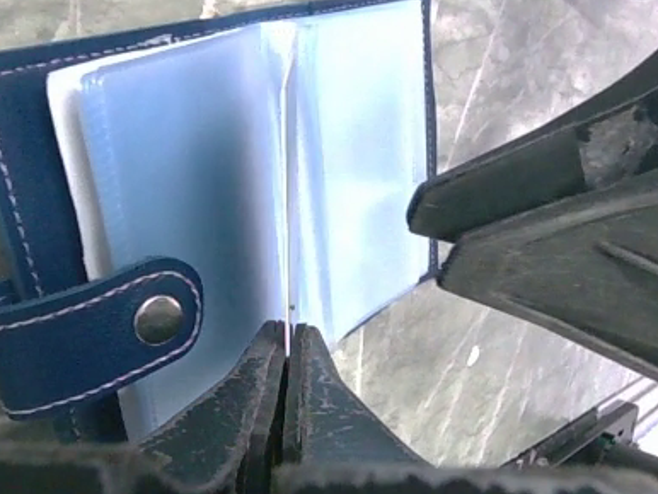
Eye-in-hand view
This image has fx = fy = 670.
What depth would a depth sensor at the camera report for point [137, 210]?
12.9 cm
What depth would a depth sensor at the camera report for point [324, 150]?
18.4 cm
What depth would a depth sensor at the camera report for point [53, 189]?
12.0 cm
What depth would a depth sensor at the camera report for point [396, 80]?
20.8 cm
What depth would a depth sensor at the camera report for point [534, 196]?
18.4 cm
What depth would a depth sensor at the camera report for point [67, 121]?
11.5 cm
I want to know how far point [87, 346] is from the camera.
11.3 cm
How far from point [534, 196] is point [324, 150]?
5.9 cm
